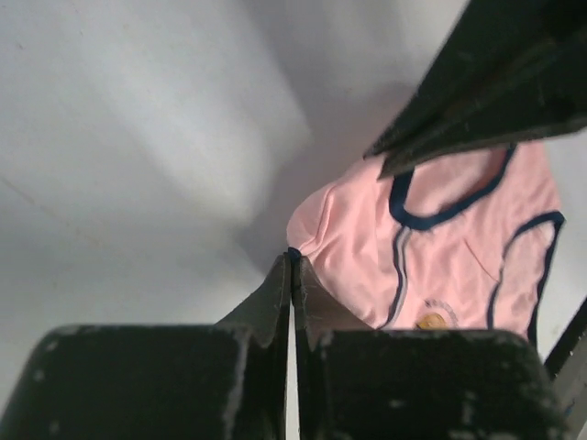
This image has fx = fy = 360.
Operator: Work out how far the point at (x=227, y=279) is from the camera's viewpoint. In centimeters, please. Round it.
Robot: 16 centimeters.
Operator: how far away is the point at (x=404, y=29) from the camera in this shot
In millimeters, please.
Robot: 190 millimeters.
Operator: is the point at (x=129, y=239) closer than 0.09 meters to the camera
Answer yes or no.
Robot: No.
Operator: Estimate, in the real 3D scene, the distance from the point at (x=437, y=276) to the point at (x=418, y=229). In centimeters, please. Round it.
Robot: 4 centimeters.
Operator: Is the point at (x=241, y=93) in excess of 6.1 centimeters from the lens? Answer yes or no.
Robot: Yes.
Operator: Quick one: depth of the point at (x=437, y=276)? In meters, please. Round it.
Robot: 0.23 meters.
